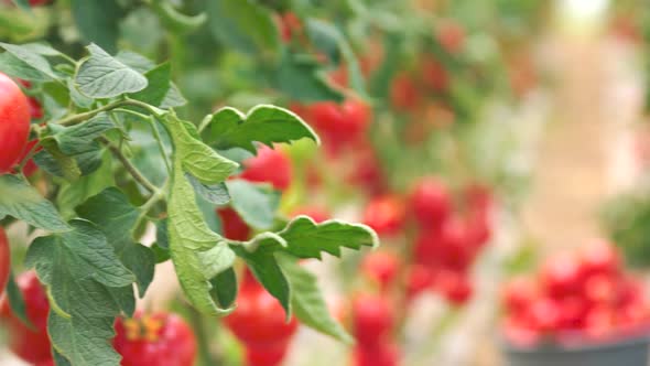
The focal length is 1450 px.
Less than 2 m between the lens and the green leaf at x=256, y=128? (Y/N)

Y.

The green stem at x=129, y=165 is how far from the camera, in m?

0.83

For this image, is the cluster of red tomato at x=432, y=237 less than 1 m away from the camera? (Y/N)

N.

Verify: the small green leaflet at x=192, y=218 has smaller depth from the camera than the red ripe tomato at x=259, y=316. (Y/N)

Y.

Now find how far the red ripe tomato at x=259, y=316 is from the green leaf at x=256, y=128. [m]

0.44

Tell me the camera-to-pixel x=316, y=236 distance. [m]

0.80

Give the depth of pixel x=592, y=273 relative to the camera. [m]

2.52

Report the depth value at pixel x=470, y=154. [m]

2.39

